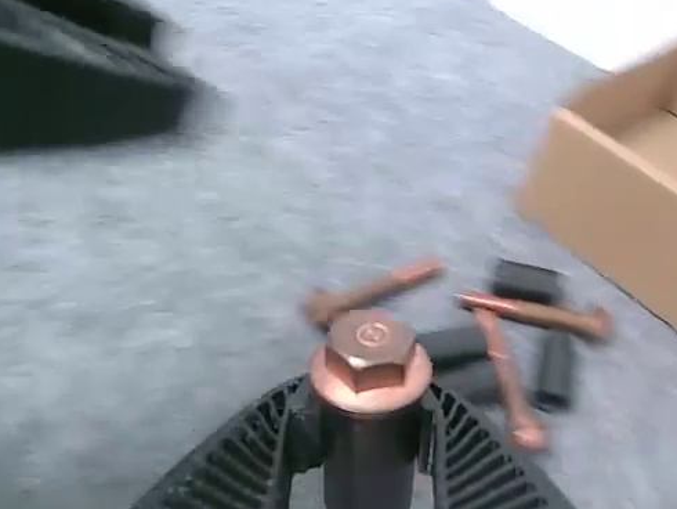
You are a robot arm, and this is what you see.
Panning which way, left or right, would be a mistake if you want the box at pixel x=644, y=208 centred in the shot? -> Left.
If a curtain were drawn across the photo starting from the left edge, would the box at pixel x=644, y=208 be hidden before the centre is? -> No.
